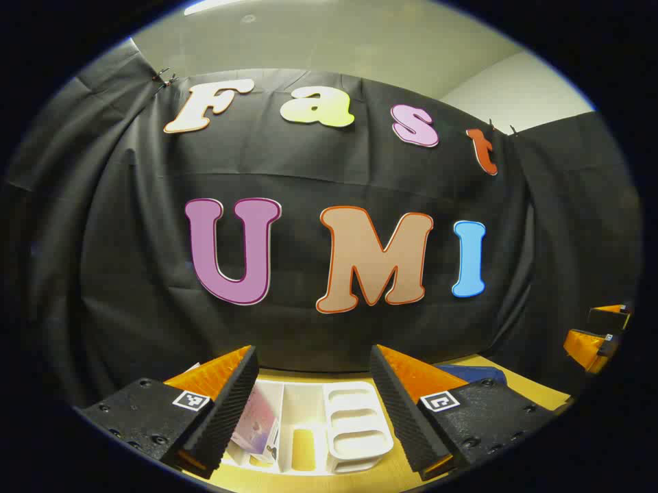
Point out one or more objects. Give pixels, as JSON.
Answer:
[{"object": "white bookshelf", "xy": [351, 428]}]

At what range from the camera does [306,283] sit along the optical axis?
0.574 metres

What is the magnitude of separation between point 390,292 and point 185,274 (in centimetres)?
60.7

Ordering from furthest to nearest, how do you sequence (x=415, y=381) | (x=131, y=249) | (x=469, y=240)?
(x=469, y=240) → (x=131, y=249) → (x=415, y=381)

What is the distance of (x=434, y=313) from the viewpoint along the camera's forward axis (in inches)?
24.65

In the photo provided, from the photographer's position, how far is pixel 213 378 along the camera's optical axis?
3.22 inches

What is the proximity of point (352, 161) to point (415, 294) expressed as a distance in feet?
1.599

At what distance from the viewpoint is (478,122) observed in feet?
2.194

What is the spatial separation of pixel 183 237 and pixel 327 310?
1.594ft

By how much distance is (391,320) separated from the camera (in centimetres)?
62.0

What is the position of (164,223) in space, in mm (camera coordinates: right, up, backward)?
(-499, 83, -526)

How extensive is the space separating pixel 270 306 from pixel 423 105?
999 millimetres

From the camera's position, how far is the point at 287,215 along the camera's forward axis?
57.2 centimetres

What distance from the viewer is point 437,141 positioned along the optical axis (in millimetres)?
639

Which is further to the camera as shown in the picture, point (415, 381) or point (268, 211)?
point (268, 211)

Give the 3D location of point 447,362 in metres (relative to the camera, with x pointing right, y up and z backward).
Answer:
(0.479, -0.517, -0.662)

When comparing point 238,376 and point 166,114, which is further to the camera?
point 166,114

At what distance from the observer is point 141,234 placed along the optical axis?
49.2 cm
